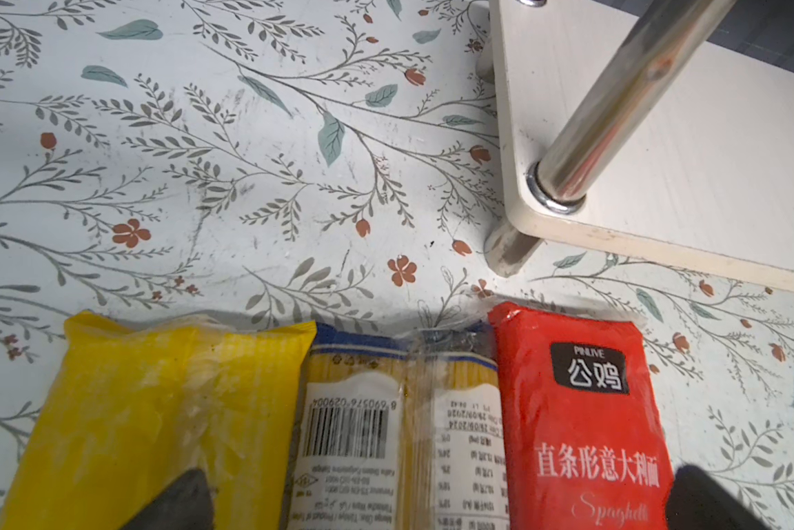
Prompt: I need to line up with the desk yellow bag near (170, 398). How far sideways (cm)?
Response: 9.2 centimeters left

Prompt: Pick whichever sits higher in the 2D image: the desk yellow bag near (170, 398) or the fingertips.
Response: the desk yellow bag near (170, 398)

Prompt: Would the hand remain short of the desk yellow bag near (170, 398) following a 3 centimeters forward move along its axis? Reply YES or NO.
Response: YES

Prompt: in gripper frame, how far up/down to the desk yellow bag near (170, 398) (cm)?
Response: 3.3 centimeters down

